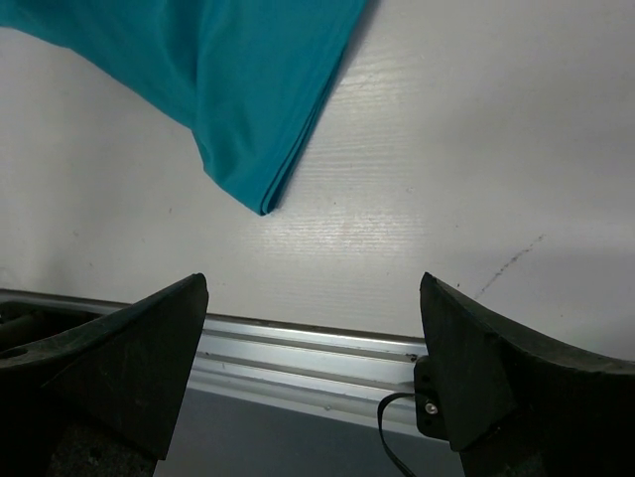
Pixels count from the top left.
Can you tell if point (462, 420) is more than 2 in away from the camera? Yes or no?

Yes.

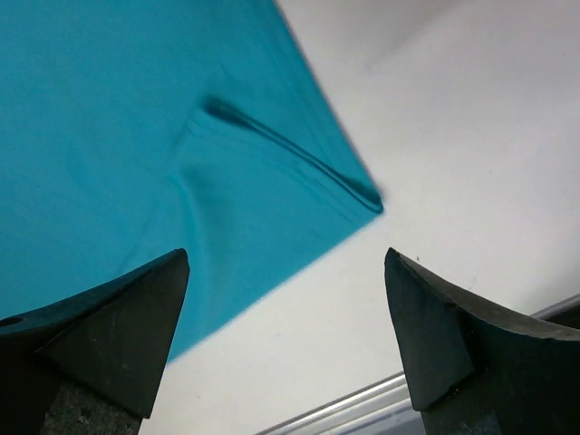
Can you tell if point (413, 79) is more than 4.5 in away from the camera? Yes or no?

Yes.

